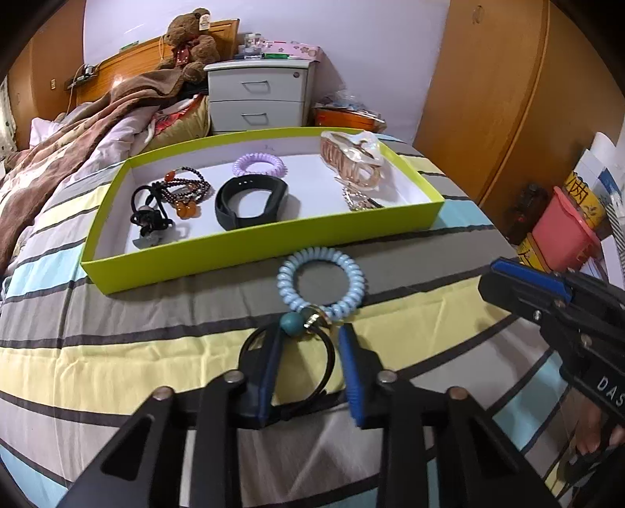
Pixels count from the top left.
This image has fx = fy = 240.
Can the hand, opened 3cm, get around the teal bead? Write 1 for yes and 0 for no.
1
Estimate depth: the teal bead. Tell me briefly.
Close to 12.1cm.
